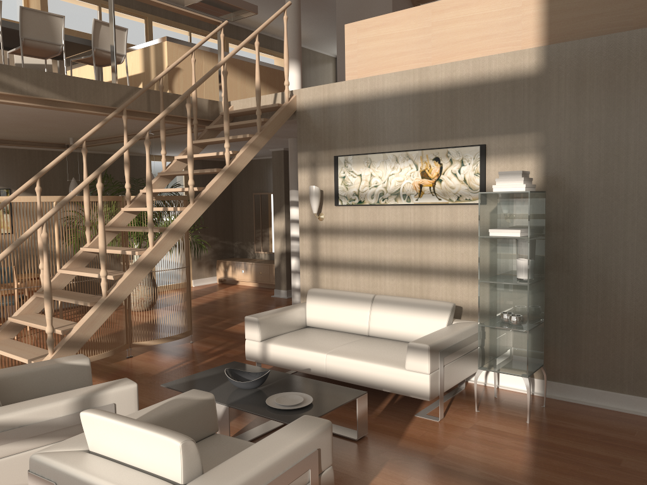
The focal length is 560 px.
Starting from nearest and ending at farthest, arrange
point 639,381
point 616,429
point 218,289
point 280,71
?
point 616,429 → point 639,381 → point 280,71 → point 218,289

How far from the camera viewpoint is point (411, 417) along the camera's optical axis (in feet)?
13.2

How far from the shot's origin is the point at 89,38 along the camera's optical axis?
342 inches

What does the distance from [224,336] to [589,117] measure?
14.5 ft

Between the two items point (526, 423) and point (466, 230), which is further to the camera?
point (466, 230)

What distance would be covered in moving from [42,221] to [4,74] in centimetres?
160

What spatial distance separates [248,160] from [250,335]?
1.62m

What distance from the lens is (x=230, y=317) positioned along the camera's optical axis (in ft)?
24.9

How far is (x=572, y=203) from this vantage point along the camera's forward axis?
420 cm

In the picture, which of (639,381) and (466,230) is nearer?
(639,381)

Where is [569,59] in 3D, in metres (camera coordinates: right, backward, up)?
(1.82, -4.14, 1.36)

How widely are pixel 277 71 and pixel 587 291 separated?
19.5 feet

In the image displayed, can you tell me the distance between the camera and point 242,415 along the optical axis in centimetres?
411

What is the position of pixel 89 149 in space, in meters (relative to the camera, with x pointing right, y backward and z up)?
(-3.60, -8.61, 1.42)

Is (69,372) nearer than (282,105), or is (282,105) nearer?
(69,372)

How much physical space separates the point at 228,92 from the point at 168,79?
1005mm

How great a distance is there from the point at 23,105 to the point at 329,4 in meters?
6.81

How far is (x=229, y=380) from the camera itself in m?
3.77

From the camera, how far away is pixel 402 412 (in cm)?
410

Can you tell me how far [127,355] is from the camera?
18.7 ft

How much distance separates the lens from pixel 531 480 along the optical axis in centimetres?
309

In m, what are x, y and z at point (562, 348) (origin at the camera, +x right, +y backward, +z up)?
(1.84, -4.31, -0.82)

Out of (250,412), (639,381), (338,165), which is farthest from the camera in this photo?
(338,165)
